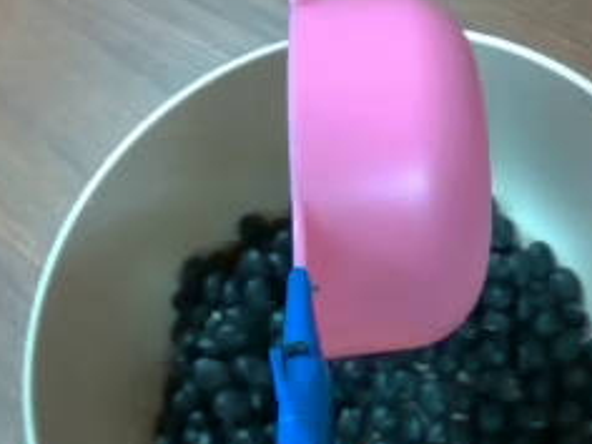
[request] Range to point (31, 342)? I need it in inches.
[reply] roughly 8.3in
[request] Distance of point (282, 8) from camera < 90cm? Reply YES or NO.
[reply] YES
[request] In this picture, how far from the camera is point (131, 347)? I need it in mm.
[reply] roughly 241mm
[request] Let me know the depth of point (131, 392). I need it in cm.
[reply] roughly 23.7cm
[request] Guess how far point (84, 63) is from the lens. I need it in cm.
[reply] roughly 39.0cm
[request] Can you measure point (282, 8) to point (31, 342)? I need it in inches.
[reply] roughly 8.4in
